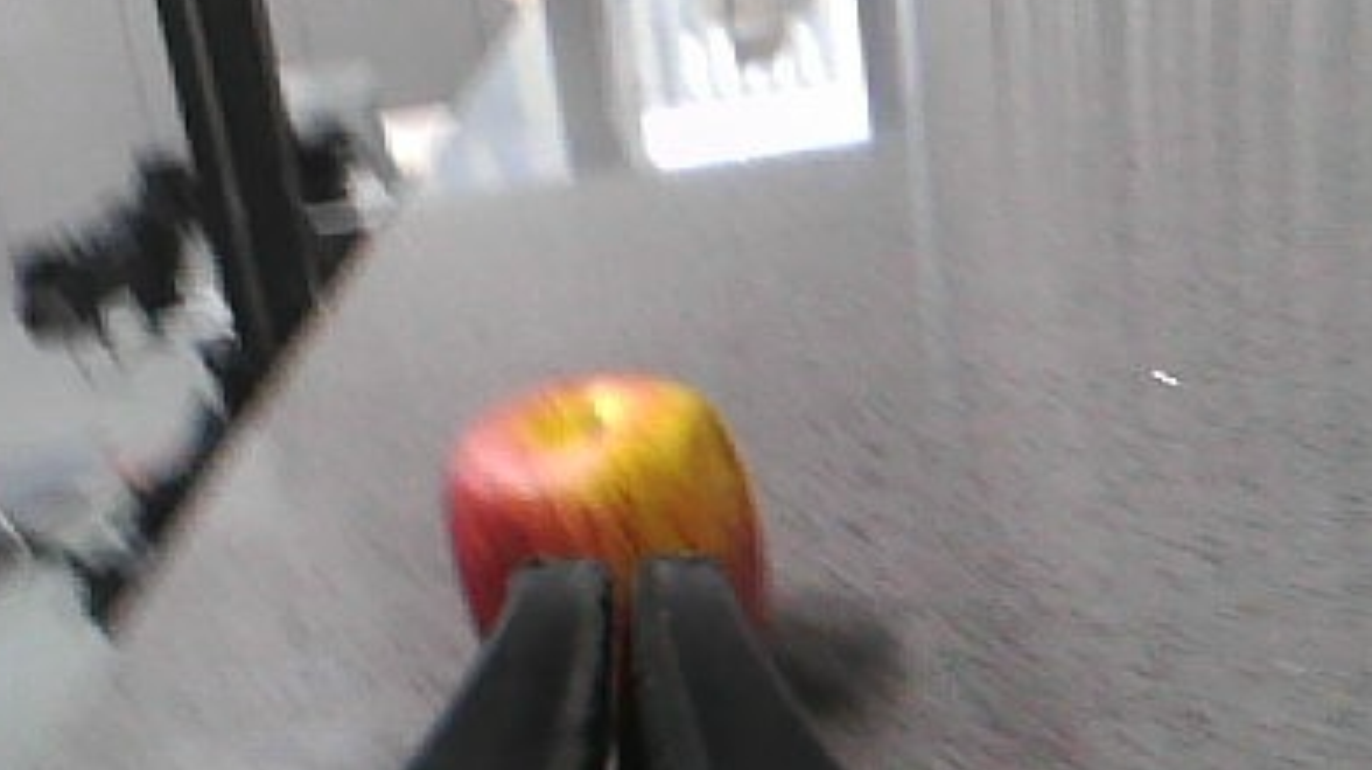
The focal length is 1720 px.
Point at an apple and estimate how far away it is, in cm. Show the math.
Position in the image: (610, 467)
Edges: (449, 507), (749, 495)
Apparent size = sqrt((749 - 449)^2 + (507 - 495)^2) = 300 px
Physical size: about 6.6 cm
Distance from the camera = focal length * physical size / apparent size = 1720 * 6.6 / 300 = 37.8 cm
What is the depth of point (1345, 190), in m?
0.67
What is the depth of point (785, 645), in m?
0.41
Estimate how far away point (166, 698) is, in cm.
42.9
